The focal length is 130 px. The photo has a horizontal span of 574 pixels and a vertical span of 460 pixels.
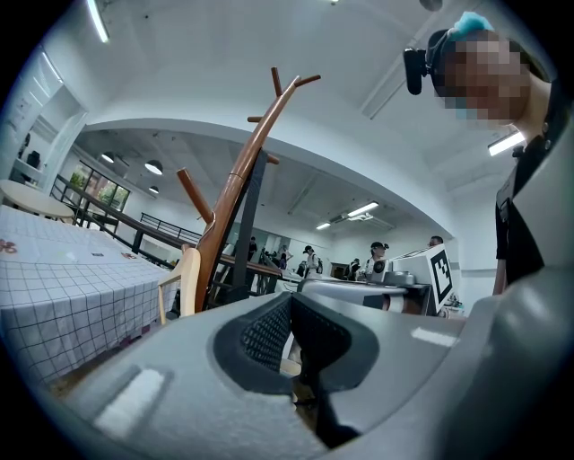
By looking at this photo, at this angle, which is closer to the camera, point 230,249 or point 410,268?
point 410,268

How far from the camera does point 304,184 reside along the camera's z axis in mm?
3794

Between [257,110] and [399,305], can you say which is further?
[257,110]

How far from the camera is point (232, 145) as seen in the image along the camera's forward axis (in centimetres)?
306.9

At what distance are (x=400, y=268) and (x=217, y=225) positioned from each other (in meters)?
0.28

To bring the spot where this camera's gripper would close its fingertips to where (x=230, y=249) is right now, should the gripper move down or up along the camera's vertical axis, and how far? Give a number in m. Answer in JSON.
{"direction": "down", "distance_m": 0.746}

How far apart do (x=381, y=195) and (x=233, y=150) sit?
3.60m

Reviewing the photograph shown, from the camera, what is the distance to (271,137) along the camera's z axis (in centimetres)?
116.6

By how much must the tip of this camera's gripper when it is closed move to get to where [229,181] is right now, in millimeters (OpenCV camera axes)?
(-112, -135, 106)

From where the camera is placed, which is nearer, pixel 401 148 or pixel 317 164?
pixel 317 164

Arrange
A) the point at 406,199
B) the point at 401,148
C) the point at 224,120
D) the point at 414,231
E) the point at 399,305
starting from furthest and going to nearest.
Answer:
the point at 414,231
the point at 401,148
the point at 406,199
the point at 224,120
the point at 399,305

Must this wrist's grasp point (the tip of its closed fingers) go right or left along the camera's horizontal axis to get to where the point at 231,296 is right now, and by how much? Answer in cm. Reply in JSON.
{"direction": "left", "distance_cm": 9.8}

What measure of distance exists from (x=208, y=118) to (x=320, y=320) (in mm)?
1794

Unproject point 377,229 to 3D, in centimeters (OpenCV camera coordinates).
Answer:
(312.7, 4.4, 432.7)

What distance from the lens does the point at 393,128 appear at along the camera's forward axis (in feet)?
5.02

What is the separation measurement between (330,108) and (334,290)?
228.5cm

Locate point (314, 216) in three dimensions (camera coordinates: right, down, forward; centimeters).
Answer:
(97.4, -47.4, 516.4)

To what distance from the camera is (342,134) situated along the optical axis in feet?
4.66

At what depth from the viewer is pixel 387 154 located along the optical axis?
153.4cm

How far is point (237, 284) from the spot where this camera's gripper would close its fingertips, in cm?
13.5

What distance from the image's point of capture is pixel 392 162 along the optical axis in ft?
4.99

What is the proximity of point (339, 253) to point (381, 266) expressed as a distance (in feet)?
17.32

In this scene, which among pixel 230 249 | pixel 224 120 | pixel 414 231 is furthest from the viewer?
pixel 230 249

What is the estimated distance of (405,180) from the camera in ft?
4.93

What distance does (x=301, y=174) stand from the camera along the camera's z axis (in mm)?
3451

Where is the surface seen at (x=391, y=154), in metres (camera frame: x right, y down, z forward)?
(1.491, -1.070, 1.556)

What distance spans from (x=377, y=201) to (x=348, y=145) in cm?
232.5
